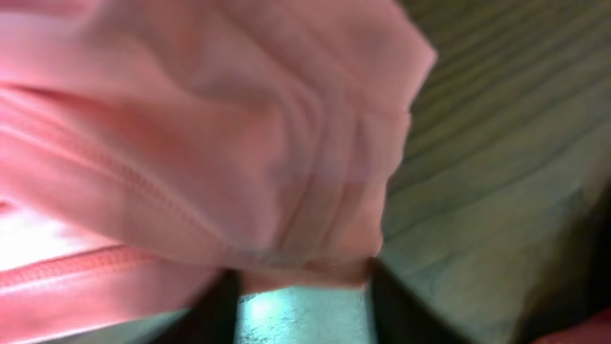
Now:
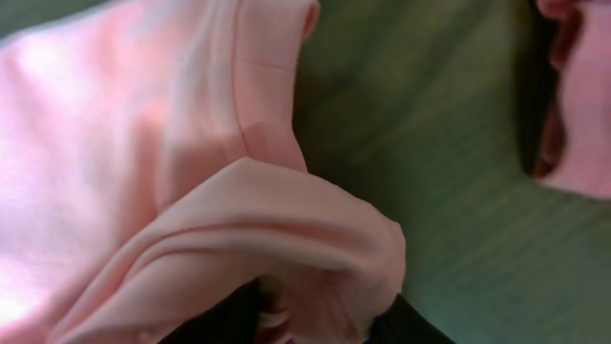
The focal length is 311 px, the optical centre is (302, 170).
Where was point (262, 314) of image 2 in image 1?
moved
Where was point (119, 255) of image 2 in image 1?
out of view
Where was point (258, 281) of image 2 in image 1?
moved
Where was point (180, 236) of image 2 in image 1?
out of view
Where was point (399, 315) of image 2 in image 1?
on the gripper
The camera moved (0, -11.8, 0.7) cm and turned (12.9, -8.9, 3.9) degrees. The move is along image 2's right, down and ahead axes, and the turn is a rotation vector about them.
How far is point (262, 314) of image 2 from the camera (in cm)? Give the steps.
Same point in image 1: it moved, so can't triangulate
Estimated depth ≈ 8.6 cm
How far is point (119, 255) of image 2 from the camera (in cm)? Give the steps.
Same point in image 1: out of view, so can't triangulate
Estimated depth ≈ 9.4 cm
